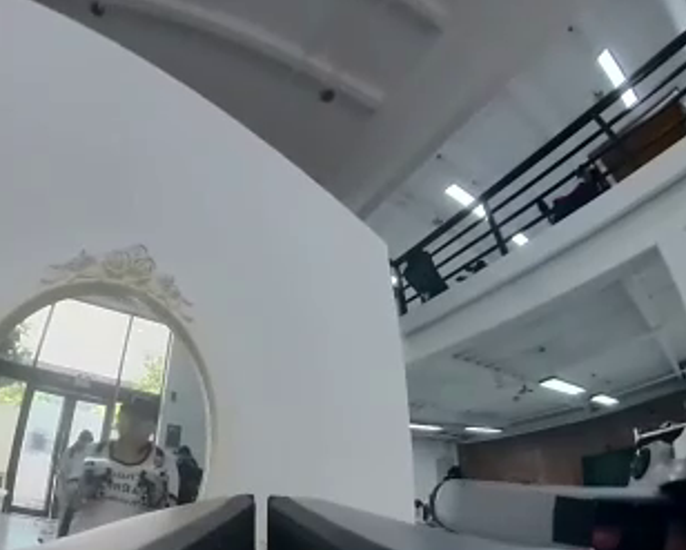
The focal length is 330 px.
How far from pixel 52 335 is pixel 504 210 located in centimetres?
336.6

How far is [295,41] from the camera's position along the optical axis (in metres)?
3.387

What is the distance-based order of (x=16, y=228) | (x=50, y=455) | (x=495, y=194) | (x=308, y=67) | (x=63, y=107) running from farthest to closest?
(x=308, y=67) → (x=495, y=194) → (x=63, y=107) → (x=16, y=228) → (x=50, y=455)

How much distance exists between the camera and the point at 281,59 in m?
3.500

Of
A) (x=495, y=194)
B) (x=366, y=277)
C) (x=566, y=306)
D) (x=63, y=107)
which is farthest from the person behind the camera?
(x=495, y=194)

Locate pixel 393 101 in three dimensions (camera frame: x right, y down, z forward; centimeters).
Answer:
(65.2, -208.9, 405.3)

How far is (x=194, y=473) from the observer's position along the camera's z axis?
1.674 feet

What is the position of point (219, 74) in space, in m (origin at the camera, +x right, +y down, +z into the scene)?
(-1.276, -2.329, 3.478)

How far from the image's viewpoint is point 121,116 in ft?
2.603

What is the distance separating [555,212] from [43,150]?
3264 millimetres

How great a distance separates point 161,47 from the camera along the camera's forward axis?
3034mm

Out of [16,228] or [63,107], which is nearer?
[16,228]

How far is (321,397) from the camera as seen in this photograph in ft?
2.498

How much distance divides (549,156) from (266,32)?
9.681 feet

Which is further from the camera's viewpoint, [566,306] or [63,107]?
[566,306]

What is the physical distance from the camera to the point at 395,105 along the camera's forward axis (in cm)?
401.1

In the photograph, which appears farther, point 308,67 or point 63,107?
point 308,67

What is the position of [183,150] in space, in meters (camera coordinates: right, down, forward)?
(-0.428, -0.366, 0.870)

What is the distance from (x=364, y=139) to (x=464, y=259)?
7.000 ft

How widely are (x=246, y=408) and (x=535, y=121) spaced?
4284 mm

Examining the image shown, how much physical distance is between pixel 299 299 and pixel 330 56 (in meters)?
3.740

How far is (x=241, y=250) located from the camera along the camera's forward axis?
2.680 feet

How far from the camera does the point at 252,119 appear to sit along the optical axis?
4.051m
